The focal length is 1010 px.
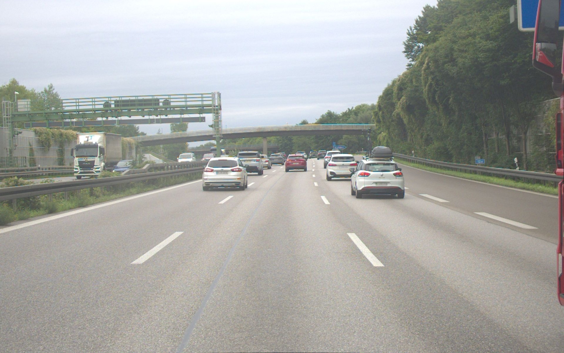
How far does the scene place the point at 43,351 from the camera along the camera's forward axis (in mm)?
7874

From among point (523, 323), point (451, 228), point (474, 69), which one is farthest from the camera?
point (474, 69)

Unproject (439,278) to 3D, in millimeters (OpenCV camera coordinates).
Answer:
(2009, 1316, 12658)

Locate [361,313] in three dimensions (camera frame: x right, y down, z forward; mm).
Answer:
(790, 1364, 9822)

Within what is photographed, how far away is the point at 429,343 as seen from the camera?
27.2 ft

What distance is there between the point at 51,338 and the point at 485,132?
2600 inches

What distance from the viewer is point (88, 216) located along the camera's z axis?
24.4 m

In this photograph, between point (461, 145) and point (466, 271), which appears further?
point (461, 145)

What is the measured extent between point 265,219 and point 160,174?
24584 mm

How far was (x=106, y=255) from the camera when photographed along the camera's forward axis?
15458 mm

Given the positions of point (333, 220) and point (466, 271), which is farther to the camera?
point (333, 220)

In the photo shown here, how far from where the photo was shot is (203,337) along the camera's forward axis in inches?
337

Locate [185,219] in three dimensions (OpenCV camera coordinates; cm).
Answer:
(-224, 108, 2372)

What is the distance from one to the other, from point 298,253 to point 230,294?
15.7 feet

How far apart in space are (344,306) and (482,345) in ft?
7.94

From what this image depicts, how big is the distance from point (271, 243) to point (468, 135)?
55.9m

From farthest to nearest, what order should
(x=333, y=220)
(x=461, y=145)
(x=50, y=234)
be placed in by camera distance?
(x=461, y=145) > (x=333, y=220) > (x=50, y=234)

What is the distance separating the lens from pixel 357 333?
8.74 meters

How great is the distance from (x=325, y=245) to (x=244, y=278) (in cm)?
480

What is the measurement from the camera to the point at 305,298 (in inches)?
428

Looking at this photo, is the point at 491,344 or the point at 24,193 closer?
the point at 491,344

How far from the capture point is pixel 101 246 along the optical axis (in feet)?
54.8

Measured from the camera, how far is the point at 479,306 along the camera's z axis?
34.3ft
